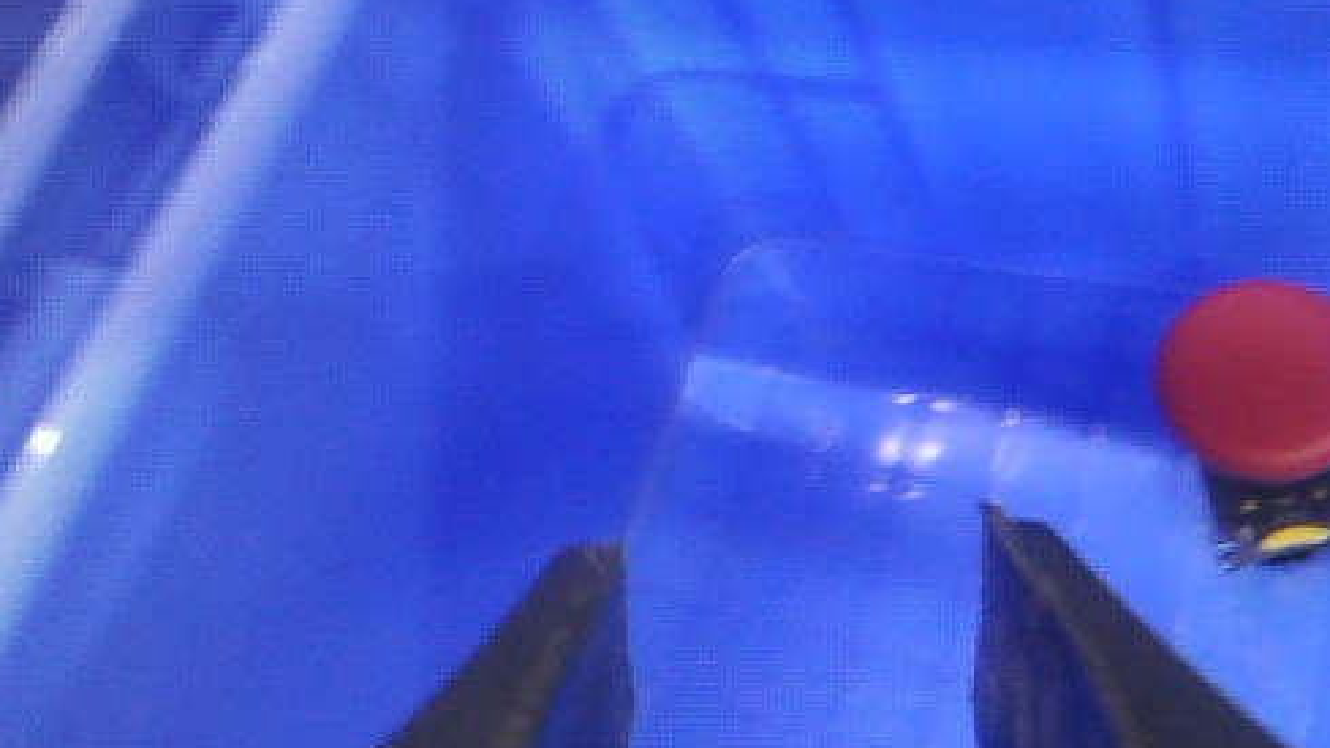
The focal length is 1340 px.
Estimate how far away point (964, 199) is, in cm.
32.7
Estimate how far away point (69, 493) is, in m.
0.213
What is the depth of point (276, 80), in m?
0.241
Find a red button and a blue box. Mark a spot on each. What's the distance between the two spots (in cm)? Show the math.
Red button: pixel (1268, 376), depth: about 24.3 cm
Blue box: pixel (724, 167), depth: about 35.0 cm
Offset in the image plane: about 11.2 cm
Depth offset = 35.0 - 24.3 = 10.7 cm
Distance = sqrt(offset in the image plane^2 + depth offset^2) = sqrt(11.2^2 + 10.7^2) = 15.5 cm
